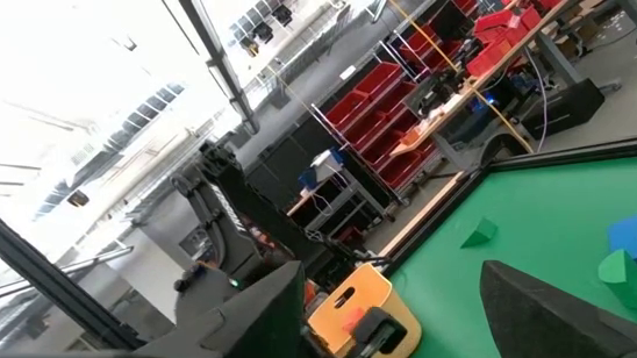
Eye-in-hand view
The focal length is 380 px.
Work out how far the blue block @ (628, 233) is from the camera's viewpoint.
approximately 33.4cm
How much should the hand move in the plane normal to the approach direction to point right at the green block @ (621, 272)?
right: 19.4cm, down: 9.0cm
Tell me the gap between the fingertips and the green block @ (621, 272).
approximately 26.4cm
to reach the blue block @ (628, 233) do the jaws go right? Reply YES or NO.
YES
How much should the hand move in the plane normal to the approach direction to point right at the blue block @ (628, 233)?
right: 23.4cm, down: 8.1cm
